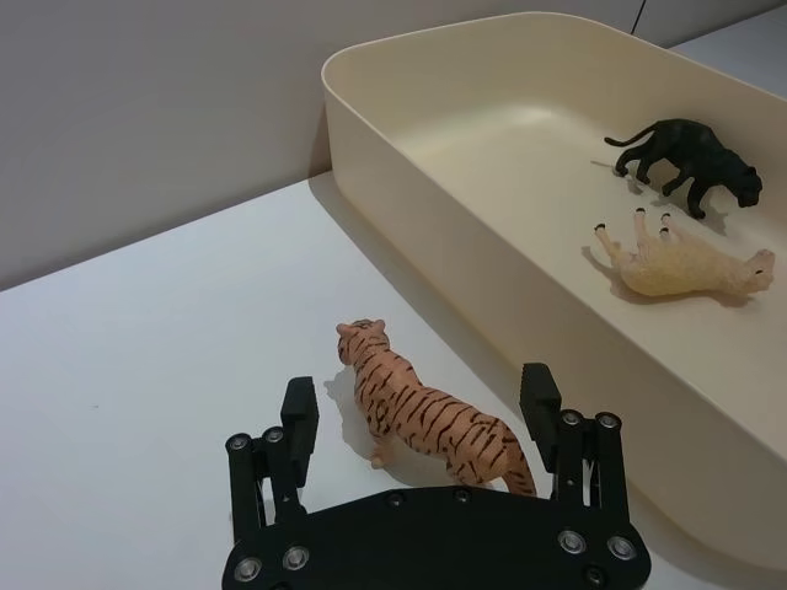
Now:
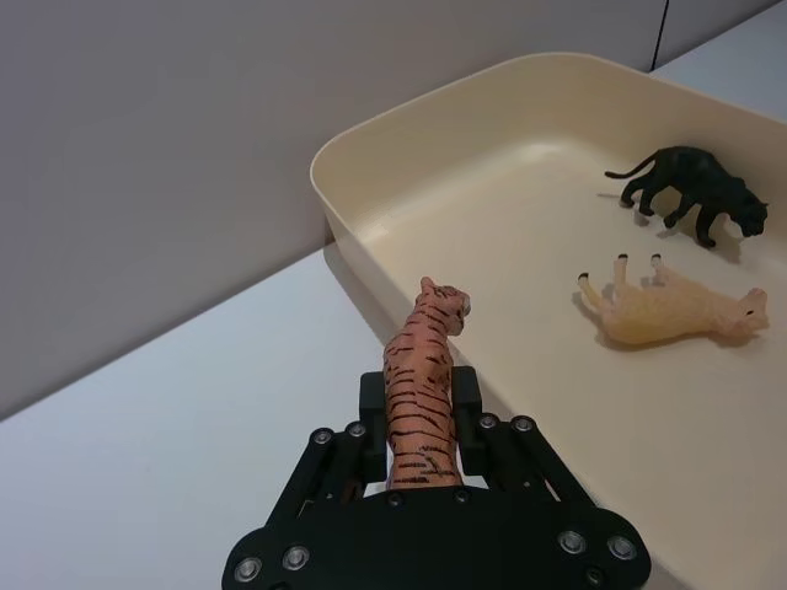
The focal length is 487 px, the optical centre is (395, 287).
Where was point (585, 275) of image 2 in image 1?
[603, 226]
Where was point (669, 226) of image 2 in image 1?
[665, 195]
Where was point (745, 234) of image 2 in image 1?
[741, 204]
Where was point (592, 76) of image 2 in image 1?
[597, 43]
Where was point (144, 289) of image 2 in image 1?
[99, 188]
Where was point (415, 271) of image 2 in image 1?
hidden
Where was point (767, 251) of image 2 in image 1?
[748, 225]
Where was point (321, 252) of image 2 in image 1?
[307, 183]
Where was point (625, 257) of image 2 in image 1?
[642, 211]
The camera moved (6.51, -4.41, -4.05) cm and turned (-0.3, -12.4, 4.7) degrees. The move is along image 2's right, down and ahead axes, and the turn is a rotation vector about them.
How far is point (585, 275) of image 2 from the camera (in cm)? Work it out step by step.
Same point in image 1: (603, 226)
Lens distortion: small
Without the rotation = (603, 226) rotated by (0.3, 12.4, -4.7) degrees = (736, 192)
Parallax in x = 736 - 585 = 151 px
Pixels from centre = 736 - 395 = 341 px
Depth = (focal length × move right - pixels from centre × move ahead) / parallax = (487 × 6.51 - 341 × (-4.05)) / 151 = (3170.37 - (-1381.05)) / 151 = 4551.42 / 151 = 30.1 cm
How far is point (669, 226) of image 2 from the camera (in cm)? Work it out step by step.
Same point in image 1: (665, 195)
Lens distortion: small
Without the rotation = (665, 195) rotated by (0.3, 12.4, -4.7) degrees = (814, 147)
Parallax in x = 814 - 669 = 145 px
Pixels from centre = 814 - 395 = 419 px
Depth = (focal length × move right - pixels from centre × move ahead) / parallax = (487 × 6.51 - 419 × (-4.05)) / 145 = (3170.37 - (-1696.95)) / 145 = 4867.32 / 145 = 33.6 cm
